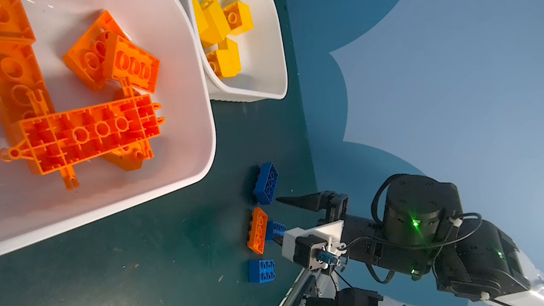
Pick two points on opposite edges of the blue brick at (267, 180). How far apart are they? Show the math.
True size ≈ 7.0 cm
Edges: (260, 204), (273, 165)
Apparent size = √((273 - 260)² + (204 - 165)²) = 41 px
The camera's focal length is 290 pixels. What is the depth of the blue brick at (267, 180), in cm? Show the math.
Distance = focal length · true size / apparent size = 290 · 7.0 / 41 = 49.5 cm
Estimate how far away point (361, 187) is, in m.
0.778
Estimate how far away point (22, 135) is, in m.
0.175
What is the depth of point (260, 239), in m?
0.462
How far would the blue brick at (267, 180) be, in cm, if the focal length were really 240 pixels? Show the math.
Distance = focal length · true size / apparent size = 240 · 7.0 / 41 = 41.0 cm
